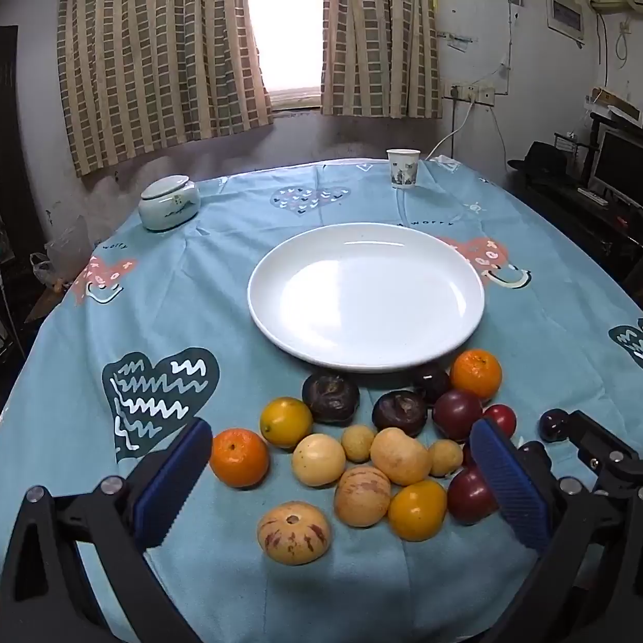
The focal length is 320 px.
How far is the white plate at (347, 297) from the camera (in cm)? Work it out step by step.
Real size ≈ 25.1 cm
Edge pixels: (247, 297), (484, 297)
Apparent size = 484 - 247 = 237 px
Distance from the camera = focal length × real size / apparent size = 320 × 25.1 / 237 = 33.9 cm
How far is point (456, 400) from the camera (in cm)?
22.1
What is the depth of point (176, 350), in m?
0.31
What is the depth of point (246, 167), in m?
1.15
